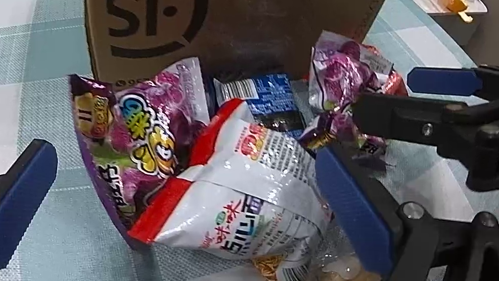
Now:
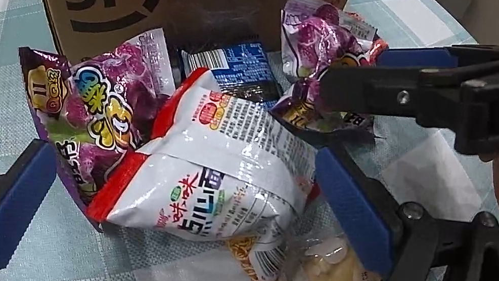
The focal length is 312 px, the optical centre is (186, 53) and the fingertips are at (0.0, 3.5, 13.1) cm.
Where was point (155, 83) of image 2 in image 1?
[190, 110]
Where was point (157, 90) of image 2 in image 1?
[192, 117]
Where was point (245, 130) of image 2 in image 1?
[282, 161]
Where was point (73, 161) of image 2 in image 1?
[115, 184]
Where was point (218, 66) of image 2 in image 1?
[248, 95]
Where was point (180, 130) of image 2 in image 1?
[222, 160]
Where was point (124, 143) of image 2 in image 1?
[166, 168]
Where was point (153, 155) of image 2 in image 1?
[197, 182]
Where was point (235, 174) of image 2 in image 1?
[272, 200]
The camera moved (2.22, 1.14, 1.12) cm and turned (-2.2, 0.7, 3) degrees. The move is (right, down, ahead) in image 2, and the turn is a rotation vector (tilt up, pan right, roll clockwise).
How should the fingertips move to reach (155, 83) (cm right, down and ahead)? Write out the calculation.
Match in image 1: (190, 110)
Lens distortion: small
Without the rotation = (190, 110) rotated by (2.2, -0.7, -3) degrees = (189, 98)
Parallax in x = 189 - 155 = 34 px
Pixels from centre = 189 - 186 = 3 px
Depth = (focal length * move right - pixels from centre * move ahead) / parallax = (312 * 2.22 - 3 * 1.12) / 34 = (692.64 - 3.36) / 34 = 689.28 / 34 = 20.3 cm
Right of the camera = (x - centre x) * depth / focal length = (155 - 186) * 20.3 / 312 = -2.0 cm
Down from the camera = (y - centre y) * depth / focal length = (83 - 53) * 20.3 / 312 = 2.0 cm
Offset = (right, down, depth) - fingertips = (-2.0, 2.0, 20.3) - (0.0, 3.5, 13.1) = (-2.0, -1.5, 7.2) cm
Would the fingertips close on that exact spot? no
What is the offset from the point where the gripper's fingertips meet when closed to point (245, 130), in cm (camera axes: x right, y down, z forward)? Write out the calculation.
Match in image 1: (282, 161)
Lens distortion: too large to triangulate
Depth by eye ≈ 13.7 cm
Right of the camera ≈ 2.7 cm
Down from the camera ≈ 3.5 cm
Offset = (right, down, depth) - fingertips = (2.7, 3.5, 13.7) - (0.0, 3.5, 13.1) = (2.7, 0.0, 0.6) cm
Would the fingertips close on that exact spot? maybe
